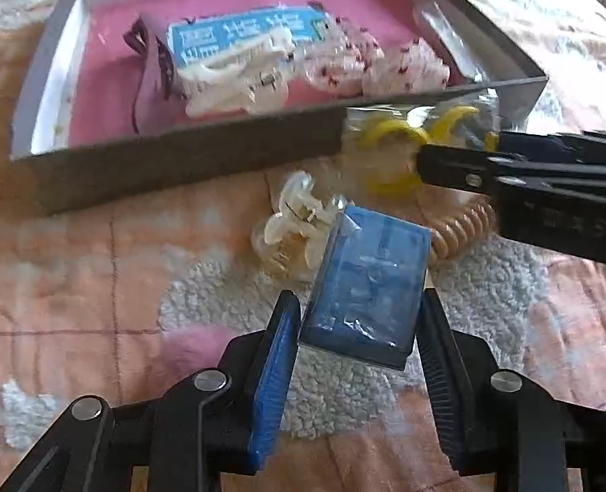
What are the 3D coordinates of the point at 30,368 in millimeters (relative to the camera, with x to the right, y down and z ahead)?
(-116, 54, 143)

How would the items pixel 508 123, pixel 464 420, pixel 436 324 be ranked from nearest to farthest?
pixel 464 420
pixel 436 324
pixel 508 123

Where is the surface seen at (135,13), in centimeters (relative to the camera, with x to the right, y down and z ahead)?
(-14.0, -17.8, 27.5)

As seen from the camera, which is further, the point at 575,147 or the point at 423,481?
the point at 575,147

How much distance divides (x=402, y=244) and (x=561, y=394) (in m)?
0.12

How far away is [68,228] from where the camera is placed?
175 millimetres

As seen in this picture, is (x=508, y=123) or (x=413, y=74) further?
(x=508, y=123)

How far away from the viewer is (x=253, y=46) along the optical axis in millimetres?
213

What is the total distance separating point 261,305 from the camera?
0.564 ft

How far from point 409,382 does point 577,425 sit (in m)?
0.10

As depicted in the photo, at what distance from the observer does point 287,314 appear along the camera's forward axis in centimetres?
10.8

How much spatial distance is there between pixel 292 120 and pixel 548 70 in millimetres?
252

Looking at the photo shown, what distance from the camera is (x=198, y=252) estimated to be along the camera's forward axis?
0.585ft

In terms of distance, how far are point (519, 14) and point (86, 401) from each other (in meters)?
0.47

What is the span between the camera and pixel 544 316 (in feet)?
0.59

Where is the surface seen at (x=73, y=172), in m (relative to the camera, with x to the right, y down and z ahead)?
(-0.103, -0.029, 0.162)

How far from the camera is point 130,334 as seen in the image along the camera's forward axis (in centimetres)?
15.7

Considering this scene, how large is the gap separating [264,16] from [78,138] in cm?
16.3

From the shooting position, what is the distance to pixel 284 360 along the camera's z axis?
99 millimetres

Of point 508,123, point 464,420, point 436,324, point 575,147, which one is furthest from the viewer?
point 508,123

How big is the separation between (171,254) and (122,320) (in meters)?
0.04

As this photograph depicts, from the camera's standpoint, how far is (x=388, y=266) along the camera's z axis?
11.9 cm

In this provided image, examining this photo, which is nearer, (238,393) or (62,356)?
(238,393)
